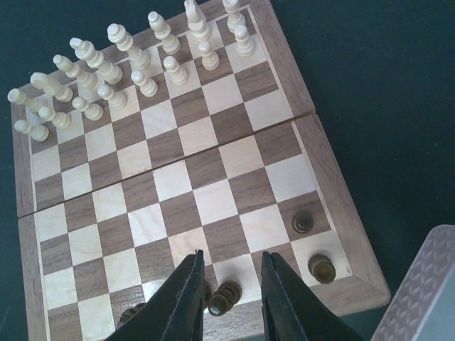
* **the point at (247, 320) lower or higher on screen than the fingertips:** lower
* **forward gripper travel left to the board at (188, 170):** 0.14 m
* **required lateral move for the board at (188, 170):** left
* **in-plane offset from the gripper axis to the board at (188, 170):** 0.04 m to the left and 0.03 m down
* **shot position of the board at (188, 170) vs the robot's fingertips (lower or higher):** higher
